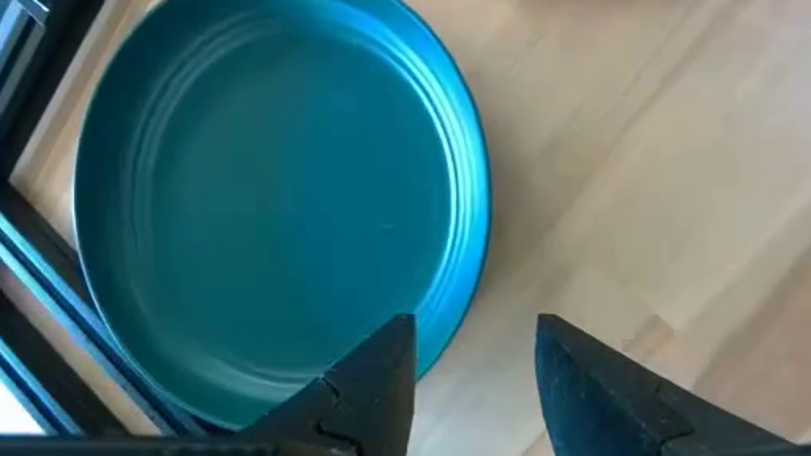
**How far must the jaws travel forward to reach the level of the blue-grey plate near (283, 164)? Round it.**
roughly 0.14 meters

**Side offset from my fingertips to the blue-grey plate? Round it.**
left by 0.08 meters

**How far do you have to raise or lower the gripper, in its own frame, to point straight at the blue-grey plate? Round it.**
up by 0.01 meters

